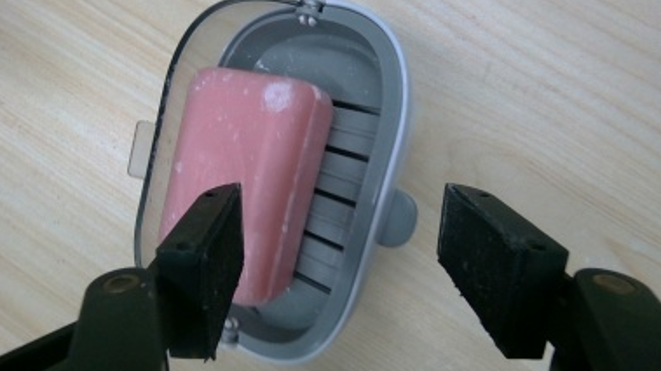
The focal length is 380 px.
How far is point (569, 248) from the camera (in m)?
0.17
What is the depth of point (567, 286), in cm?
6.9
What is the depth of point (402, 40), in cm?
17.2
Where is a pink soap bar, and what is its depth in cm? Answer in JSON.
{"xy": [257, 117], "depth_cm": 14.7}
